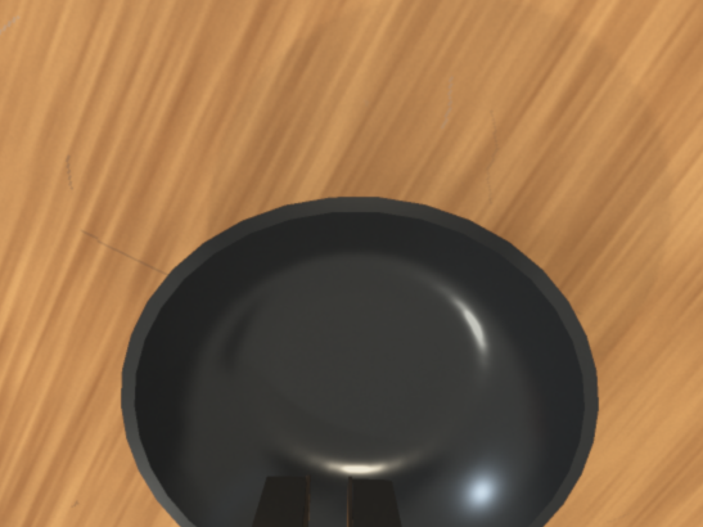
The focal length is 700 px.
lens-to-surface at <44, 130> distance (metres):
0.154
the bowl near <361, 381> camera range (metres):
0.173
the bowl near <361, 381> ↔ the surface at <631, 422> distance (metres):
0.071
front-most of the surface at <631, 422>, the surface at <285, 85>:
surface at <285, 85>
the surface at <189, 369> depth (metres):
0.163
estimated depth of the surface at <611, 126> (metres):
0.150
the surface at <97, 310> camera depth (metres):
0.171
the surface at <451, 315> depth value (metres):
0.165
